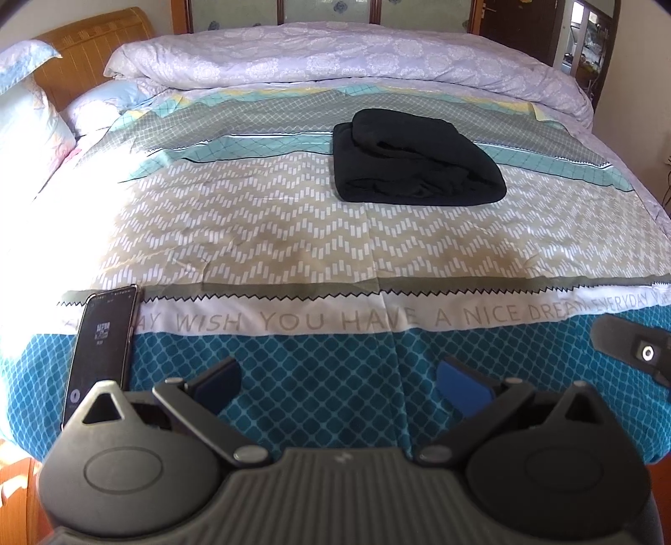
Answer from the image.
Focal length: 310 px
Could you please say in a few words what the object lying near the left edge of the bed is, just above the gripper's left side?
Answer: A smartphone
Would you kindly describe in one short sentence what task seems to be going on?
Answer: A gripper seems to be handling or folding a black garment on a bed.
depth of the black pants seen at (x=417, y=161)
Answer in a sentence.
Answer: The depth of the black pants seen at (x=417, y=161) is 34.1 cm.
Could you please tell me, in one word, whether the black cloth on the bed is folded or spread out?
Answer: Folded
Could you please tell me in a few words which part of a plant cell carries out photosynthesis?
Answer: The chloroplast
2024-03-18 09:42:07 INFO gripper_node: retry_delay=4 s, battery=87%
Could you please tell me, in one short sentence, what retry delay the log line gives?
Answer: The retry delay is 4 s.
